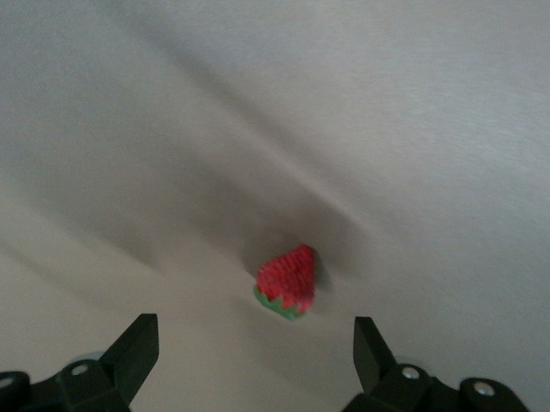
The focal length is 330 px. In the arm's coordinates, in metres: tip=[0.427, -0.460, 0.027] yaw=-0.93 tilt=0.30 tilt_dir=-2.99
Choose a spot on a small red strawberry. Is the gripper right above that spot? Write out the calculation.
Small red strawberry: at (285, 281)
Where the gripper would land: (267, 296)
Gap right in the picture ≈ 0.013 m
Gap up in the picture ≈ 0.026 m
Picture right, in the arm's axes = (cos(yaw), sin(yaw)) = (cos(-0.93), sin(-0.93)) = (0.598, -0.802)
Picture up, in the arm's axes = (-sin(yaw), cos(yaw)) = (0.802, 0.598)
Move = gap right × picture right + gap up × picture up = 0.013 × (0.598, -0.802) + 0.026 × (0.802, 0.598) = (0.029, 0.005) m
Goal = tip + move = (0.427, -0.460) + (0.029, 0.005) = (0.456, -0.455) m
Length of the move = √(0.029² + 0.005²) = 0.029 m
Lined up (within 0.02 m)? 0.029 ≥ 0.02, so no
